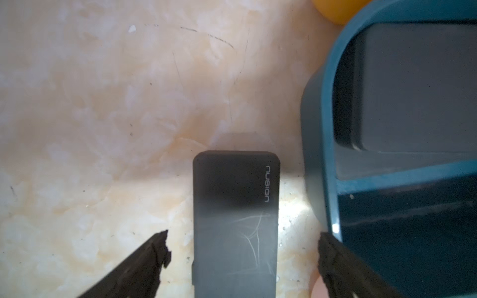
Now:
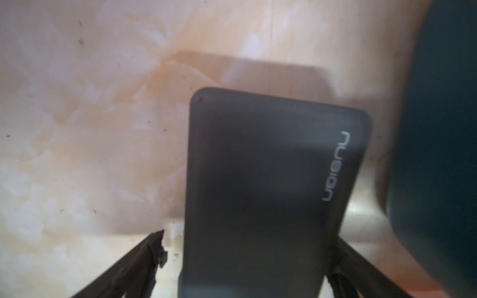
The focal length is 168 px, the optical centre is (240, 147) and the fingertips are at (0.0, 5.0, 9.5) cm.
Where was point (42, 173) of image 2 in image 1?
[102, 212]
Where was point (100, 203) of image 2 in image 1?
[138, 227]
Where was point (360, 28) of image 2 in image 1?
[276, 110]
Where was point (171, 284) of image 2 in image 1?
[185, 283]
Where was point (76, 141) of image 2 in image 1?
[125, 189]
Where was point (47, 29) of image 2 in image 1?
[113, 130]
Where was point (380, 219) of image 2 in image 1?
[313, 212]
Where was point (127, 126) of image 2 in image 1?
[156, 176]
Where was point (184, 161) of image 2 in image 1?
[191, 192]
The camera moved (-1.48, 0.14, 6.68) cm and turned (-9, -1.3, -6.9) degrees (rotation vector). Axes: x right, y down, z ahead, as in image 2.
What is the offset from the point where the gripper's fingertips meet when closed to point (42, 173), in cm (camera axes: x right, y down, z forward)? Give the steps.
In image 1: (102, 212)
Lens distortion: small
With the camera's turn undone = (102, 212) rotated by (9, 1.3, 6.9) degrees = (109, 167)
Parallax in x = 109 - 42 = 67 px
Pixels from centre = 109 - 240 = -131 px
Depth = (focal length · move right - pixels from centre · move ahead) / parallax = (168 · (-1.48) - (-131) · 6.68) / 67 = (-248.64 - (-875.08)) / 67 = 626.44 / 67 = 9.3 cm
Right of the camera = (x - centre x) · depth / focal length = (42 - 240) · 9.3 / 168 = -11.0 cm
Down from the camera = (y - centre y) · depth / focal length = (173 - 147) · 9.3 / 168 = 1.4 cm
Offset = (right, down, depth) - fingertips = (-11.0, 1.4, 9.3) - (0.0, 5.0, 9.5) = (-11.0, -3.6, -0.2) cm
Between the fingers? no
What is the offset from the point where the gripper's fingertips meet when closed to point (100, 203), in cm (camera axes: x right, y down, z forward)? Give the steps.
In image 1: (138, 227)
Lens distortion: small
With the camera's turn undone = (138, 227) rotated by (9, 1.3, 6.9) degrees = (142, 184)
Parallax in x = 142 - 100 = 42 px
Pixels from centre = 142 - 240 = -98 px
Depth = (focal length · move right - pixels from centre · move ahead) / parallax = (168 · (-1.48) - (-98) · 6.68) / 42 = (-248.64 - (-654.64)) / 42 = 406 / 42 = 9.7 cm
Right of the camera = (x - centre x) · depth / focal length = (100 - 240) · 9.7 / 168 = -8.1 cm
Down from the camera = (y - centre y) · depth / focal length = (203 - 147) · 9.7 / 168 = 3.2 cm
Offset = (right, down, depth) - fingertips = (-8.1, 3.2, 9.7) - (0.0, 5.0, 9.5) = (-8.1, -1.8, 0.2) cm
Between the fingers? no
